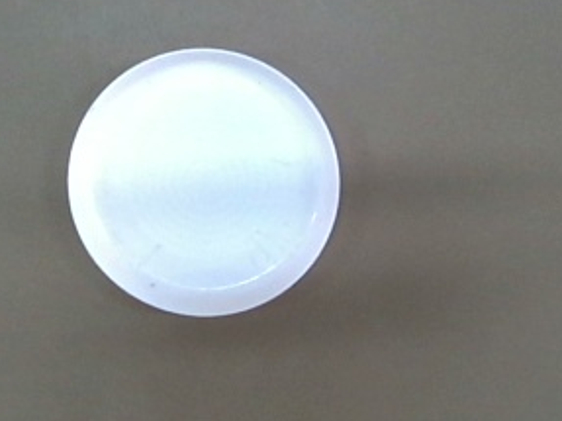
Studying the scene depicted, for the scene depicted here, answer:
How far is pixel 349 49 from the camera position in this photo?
0.521m

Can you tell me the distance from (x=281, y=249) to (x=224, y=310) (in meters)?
0.059

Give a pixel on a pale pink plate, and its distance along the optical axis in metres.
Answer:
(202, 181), 0.532 metres

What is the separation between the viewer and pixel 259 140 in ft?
1.732

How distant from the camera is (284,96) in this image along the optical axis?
0.518 meters

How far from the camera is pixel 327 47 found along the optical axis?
1.707 ft

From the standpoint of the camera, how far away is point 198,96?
0.520 m

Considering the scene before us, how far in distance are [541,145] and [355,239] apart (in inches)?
5.78

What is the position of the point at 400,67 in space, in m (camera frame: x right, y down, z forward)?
(0.082, -0.099, 0.525)

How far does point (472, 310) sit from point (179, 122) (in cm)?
25.2

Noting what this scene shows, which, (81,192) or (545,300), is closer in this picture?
(81,192)

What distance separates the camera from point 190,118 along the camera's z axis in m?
0.523

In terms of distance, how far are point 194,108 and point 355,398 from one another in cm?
24.3

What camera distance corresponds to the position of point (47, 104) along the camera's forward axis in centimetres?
52.0

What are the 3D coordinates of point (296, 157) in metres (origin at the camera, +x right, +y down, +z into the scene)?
(0.011, -0.037, 0.531)

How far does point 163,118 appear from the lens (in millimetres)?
522
